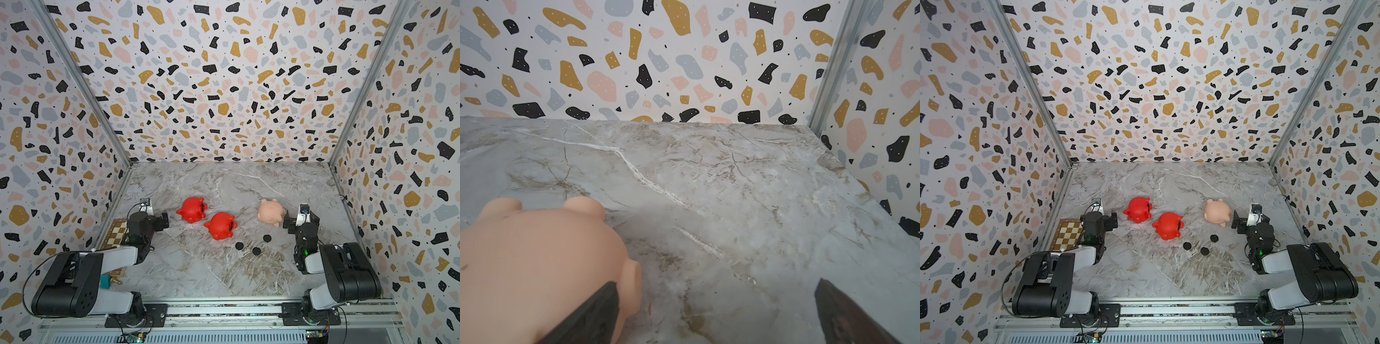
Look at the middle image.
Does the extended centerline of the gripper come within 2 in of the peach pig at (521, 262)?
nope

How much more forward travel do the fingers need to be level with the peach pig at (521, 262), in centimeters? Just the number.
0.6

